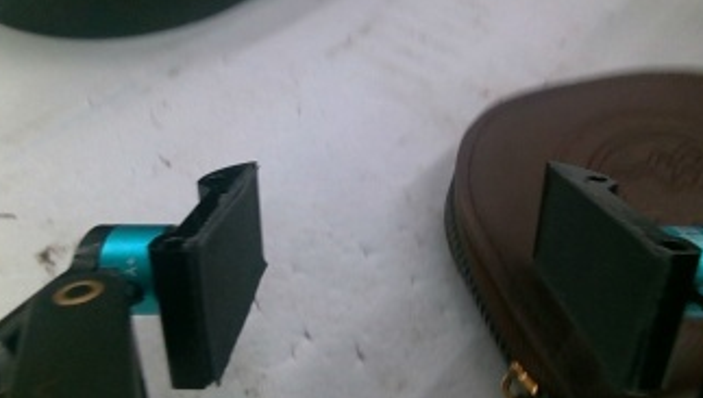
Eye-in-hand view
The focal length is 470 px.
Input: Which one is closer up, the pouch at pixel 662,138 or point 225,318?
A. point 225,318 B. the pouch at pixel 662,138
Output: A. point 225,318
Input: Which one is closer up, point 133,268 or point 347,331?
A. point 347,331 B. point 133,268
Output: B. point 133,268
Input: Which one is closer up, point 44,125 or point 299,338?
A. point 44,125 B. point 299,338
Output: B. point 299,338
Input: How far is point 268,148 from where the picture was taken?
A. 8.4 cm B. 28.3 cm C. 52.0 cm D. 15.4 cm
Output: D. 15.4 cm
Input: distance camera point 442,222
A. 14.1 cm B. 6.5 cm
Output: A. 14.1 cm
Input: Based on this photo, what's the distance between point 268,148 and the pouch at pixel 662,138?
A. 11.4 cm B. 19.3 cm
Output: A. 11.4 cm
